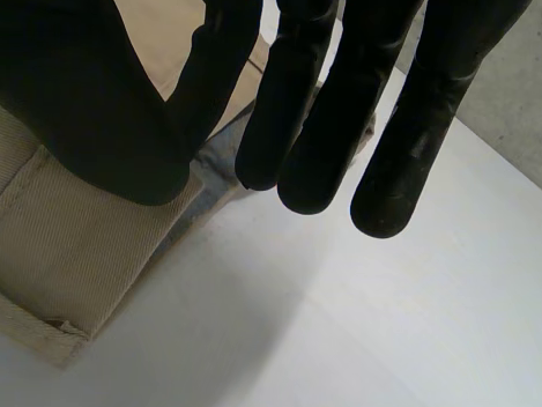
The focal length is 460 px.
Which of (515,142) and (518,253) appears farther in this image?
(515,142)

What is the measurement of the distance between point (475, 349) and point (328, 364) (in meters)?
0.123

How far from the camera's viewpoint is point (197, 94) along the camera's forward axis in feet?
0.475

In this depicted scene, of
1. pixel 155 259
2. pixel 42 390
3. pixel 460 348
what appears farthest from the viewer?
pixel 460 348

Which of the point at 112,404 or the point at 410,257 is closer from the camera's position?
the point at 112,404

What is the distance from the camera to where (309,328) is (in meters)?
0.212

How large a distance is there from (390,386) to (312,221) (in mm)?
101

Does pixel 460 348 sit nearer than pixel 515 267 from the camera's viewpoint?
Yes

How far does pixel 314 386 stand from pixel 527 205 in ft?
1.575

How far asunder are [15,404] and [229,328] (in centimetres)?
8.4

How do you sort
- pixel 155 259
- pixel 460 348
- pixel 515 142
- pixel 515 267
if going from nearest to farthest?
pixel 155 259 → pixel 460 348 → pixel 515 267 → pixel 515 142

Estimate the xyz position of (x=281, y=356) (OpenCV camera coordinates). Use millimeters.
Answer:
(4, 65, 192)

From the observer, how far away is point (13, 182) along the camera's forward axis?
136 millimetres

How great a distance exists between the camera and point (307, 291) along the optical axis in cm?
22.9

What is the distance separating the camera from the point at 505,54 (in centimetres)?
63.1

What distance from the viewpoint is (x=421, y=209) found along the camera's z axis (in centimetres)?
37.3

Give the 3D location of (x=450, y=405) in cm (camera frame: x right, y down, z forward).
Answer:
(9.1, 10.3, 23.3)

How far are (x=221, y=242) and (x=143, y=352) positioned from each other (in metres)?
0.072

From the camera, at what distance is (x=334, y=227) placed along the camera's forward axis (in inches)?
11.12

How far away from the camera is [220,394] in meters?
0.164

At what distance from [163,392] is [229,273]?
0.221 ft

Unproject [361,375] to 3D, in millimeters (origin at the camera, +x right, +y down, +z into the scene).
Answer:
(42, 80, 211)

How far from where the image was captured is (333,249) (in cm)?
26.6
